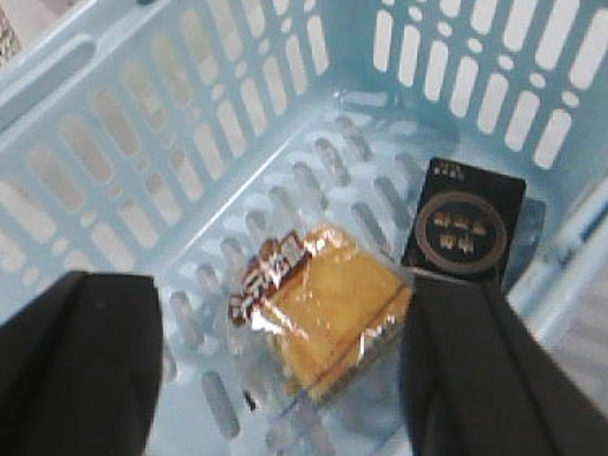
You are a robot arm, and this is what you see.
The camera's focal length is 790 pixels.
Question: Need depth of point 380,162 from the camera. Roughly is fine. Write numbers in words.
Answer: Forty-nine centimetres.

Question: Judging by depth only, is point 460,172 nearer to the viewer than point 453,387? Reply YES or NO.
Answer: NO.

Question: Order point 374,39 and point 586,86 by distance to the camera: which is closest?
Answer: Point 586,86.

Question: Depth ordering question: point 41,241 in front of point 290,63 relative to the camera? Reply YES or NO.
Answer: YES.

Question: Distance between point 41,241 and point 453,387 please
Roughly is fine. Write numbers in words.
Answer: Thirty-two centimetres.

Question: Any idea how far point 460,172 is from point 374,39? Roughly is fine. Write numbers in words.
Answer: Nine centimetres.

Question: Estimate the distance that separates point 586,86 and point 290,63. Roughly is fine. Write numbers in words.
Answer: Seventeen centimetres.

